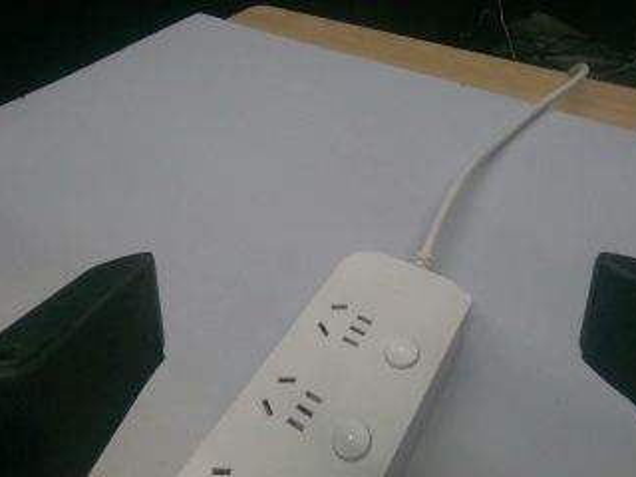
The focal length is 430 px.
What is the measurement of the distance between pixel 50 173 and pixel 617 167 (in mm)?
442

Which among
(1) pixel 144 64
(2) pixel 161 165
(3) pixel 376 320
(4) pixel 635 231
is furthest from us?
(1) pixel 144 64

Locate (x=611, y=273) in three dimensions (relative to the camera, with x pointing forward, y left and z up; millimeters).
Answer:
(77, -53, -6)

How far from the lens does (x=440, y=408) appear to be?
0.199m

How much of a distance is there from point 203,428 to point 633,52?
79.47 inches

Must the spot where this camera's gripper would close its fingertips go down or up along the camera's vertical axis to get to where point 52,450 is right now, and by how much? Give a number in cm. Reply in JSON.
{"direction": "down", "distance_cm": 2.3}

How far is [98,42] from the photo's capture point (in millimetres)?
625

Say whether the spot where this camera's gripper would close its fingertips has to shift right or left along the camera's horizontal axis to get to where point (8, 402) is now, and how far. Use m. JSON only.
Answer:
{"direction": "left", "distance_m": 0.048}

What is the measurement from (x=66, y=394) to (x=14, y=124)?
487mm

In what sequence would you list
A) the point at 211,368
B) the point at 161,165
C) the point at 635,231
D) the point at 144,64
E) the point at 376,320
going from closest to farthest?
the point at 376,320, the point at 211,368, the point at 635,231, the point at 161,165, the point at 144,64

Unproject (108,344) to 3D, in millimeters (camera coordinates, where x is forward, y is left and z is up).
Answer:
(71, 35, -18)

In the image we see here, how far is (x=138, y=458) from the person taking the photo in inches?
7.88

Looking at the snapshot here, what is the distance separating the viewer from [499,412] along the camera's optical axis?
19.4 centimetres

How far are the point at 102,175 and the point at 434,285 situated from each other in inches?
11.43

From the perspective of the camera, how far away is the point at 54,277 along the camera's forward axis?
0.937 feet

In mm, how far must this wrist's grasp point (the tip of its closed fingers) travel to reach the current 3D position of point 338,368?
88

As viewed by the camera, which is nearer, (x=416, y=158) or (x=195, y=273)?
(x=195, y=273)

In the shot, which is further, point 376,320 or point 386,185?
point 386,185

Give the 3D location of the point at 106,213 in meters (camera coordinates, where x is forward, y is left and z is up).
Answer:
(0.325, 0.159, 0.019)

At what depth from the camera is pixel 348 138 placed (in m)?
0.355

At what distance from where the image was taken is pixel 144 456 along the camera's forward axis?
200 millimetres

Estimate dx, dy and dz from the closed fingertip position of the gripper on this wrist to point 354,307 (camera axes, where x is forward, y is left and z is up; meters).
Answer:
(0.093, -0.008, -0.026)

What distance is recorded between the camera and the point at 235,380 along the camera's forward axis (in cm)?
22.1

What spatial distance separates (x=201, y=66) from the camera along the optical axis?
0.482 meters

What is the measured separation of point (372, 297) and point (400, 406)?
0.054m

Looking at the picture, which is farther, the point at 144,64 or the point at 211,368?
the point at 144,64

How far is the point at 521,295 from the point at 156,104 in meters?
0.377
